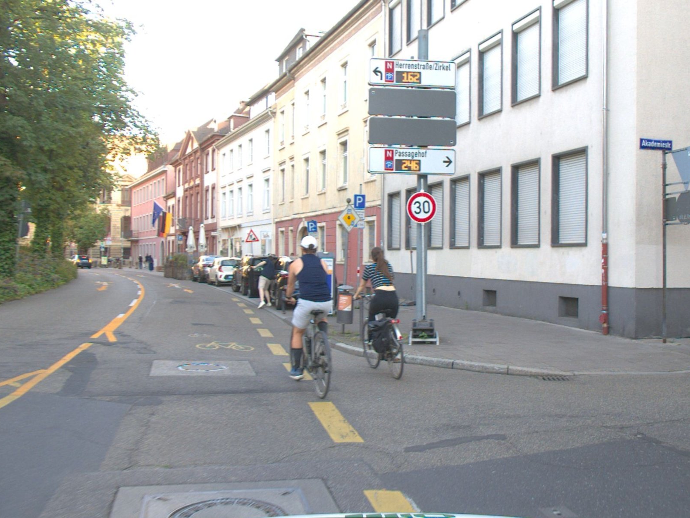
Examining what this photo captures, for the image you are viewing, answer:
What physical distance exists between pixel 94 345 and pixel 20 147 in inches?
541

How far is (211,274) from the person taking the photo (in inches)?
1553

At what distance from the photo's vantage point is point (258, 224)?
1867 inches

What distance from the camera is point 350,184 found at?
3079cm

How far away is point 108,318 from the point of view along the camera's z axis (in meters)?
16.4

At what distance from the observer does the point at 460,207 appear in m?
21.2

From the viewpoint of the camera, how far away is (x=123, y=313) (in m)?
18.0

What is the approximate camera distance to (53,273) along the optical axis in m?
27.6

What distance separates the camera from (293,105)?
40464mm

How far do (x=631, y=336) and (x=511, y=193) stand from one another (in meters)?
5.56

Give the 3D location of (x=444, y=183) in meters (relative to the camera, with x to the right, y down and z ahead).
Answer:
(3.14, -2.24, 21.76)

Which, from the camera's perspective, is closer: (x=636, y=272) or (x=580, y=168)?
(x=636, y=272)

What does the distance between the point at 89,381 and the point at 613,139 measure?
432 inches

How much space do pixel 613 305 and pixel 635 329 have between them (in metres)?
0.73

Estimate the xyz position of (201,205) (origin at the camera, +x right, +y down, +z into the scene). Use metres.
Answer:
(-12.92, -4.61, 63.15)

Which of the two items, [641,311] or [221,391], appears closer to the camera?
[221,391]

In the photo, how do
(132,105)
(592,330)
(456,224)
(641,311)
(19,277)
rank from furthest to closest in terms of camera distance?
(132,105) → (19,277) → (456,224) → (592,330) → (641,311)

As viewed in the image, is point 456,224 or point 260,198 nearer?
point 456,224

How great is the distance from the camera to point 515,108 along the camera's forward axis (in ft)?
58.2

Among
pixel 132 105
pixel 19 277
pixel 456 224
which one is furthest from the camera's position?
pixel 132 105

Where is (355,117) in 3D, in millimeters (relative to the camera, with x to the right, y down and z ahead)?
(458, -5870, 30280)

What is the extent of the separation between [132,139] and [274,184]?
17.5 metres

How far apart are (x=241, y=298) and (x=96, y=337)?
14654mm
